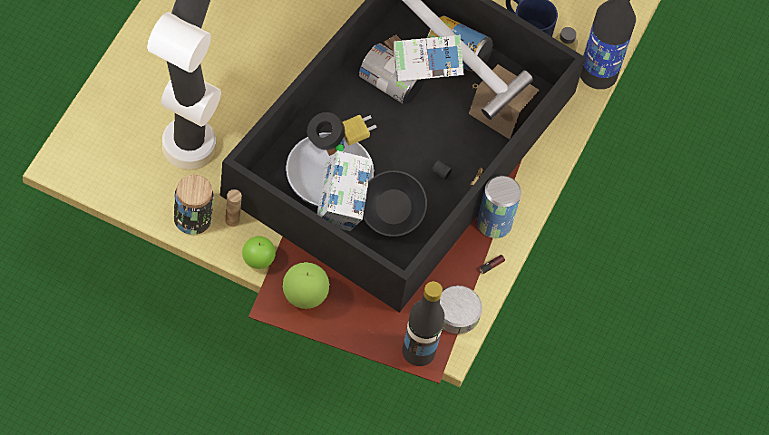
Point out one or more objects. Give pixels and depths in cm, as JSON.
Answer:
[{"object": "charger", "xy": [356, 129], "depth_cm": 438.2}]

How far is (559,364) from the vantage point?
16.511ft

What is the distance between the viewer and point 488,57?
4537mm

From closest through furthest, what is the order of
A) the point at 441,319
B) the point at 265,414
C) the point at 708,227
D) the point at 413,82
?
1. the point at 441,319
2. the point at 413,82
3. the point at 265,414
4. the point at 708,227

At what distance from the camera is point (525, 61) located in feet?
14.944

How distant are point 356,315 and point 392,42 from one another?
58.8cm

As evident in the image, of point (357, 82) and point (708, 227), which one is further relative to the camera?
point (708, 227)

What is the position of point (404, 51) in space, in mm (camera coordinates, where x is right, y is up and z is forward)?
(37, 305, 4374)

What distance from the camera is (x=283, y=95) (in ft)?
14.261

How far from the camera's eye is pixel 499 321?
16.638 feet

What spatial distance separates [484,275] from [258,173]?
0.458 metres

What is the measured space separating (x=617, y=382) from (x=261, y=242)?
1.085 meters

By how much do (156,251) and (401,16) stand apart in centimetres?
83.8

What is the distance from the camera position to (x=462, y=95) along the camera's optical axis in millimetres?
4526

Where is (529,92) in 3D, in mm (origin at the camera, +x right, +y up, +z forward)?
(270, 232, 4443)

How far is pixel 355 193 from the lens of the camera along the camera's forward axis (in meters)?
4.252

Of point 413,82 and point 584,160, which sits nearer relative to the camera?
point 413,82

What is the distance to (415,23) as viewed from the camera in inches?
181.13
